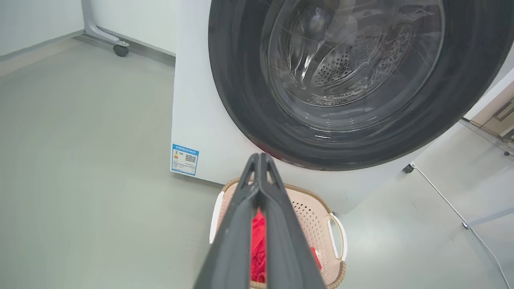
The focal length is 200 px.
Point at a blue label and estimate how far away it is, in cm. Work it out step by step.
Pixel: (185, 158)
Edges: (171, 158), (197, 162)
Apparent size = sqrt((197 - 171)**2 + (162 - 158)**2) = 26 px
Real size ~ 7.4 cm
Distance from the camera = focal length * real size / apparent size = 200 * 7.4 / 26 = 56.9 cm
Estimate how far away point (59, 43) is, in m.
0.789
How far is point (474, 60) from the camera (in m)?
0.297
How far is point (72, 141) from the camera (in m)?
0.533
